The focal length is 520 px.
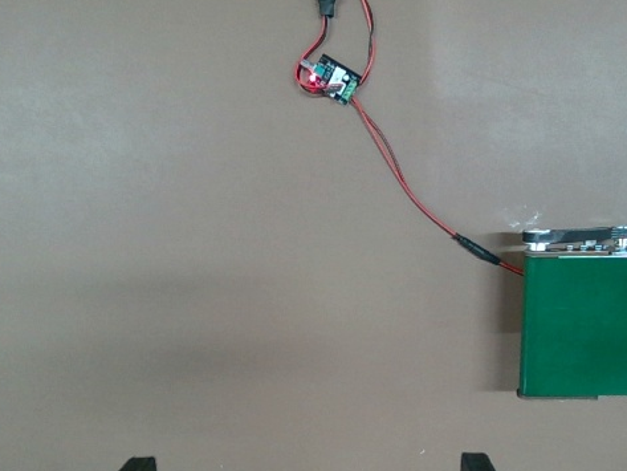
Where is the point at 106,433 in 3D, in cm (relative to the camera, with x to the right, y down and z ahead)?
(-26.0, 24.9, 64.3)

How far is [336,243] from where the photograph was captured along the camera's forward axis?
59.1 cm

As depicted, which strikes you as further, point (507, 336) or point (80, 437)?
point (80, 437)

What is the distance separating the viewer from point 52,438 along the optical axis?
65.1 cm

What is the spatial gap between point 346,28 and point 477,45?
142mm

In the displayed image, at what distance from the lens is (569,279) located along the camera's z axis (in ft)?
1.644

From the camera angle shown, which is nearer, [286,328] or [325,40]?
[325,40]

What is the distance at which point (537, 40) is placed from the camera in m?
0.547

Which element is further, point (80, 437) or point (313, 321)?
point (80, 437)

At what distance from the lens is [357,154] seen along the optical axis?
0.578 metres

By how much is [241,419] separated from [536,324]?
364mm

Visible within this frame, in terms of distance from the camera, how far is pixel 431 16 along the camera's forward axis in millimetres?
556

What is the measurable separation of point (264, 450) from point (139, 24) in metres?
0.514

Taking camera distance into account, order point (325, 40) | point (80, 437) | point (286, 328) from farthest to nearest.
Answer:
point (80, 437) > point (286, 328) > point (325, 40)

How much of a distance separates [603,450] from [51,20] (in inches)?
31.87

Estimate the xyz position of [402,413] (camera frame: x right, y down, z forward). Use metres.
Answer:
(0.108, 0.216, 0.605)

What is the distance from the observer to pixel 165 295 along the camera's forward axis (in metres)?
0.616

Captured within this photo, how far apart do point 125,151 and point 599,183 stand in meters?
0.534

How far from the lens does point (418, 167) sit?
0.574 m

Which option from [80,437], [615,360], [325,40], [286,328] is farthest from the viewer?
[80,437]

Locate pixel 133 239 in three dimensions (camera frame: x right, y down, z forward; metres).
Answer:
(-0.209, 0.006, 0.613)

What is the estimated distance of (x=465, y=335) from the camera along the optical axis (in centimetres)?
58.7

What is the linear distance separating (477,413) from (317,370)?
201 millimetres
